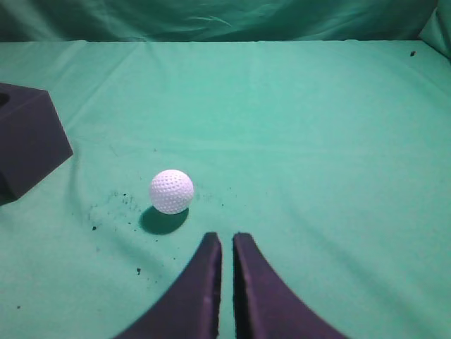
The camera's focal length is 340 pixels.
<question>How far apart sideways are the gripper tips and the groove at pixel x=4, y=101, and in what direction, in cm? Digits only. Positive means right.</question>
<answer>-21.2</answer>
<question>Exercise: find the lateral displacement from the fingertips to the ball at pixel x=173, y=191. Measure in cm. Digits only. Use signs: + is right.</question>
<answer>-4.0</answer>
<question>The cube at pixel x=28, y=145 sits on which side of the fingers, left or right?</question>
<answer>left</answer>
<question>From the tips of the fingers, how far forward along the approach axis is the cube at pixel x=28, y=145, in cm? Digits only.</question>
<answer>21.9</answer>
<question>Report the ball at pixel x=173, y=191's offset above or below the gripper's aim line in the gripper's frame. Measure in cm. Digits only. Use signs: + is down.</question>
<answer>7.3</answer>
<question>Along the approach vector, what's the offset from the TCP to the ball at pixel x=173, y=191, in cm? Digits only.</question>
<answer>15.3</answer>
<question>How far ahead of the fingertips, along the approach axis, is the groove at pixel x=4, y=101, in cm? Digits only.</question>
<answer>24.2</answer>
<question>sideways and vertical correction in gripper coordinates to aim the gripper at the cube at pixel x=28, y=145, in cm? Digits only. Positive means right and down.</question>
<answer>[-18.6, 5.7]</answer>
